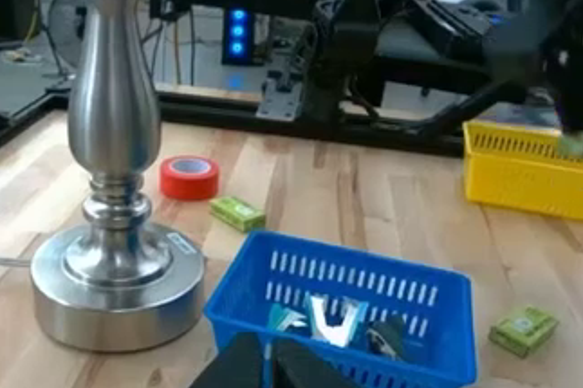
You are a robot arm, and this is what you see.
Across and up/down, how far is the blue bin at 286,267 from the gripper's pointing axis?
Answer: 4.2 centimeters right, 9.8 centimeters down
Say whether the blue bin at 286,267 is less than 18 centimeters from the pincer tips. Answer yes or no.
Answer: No
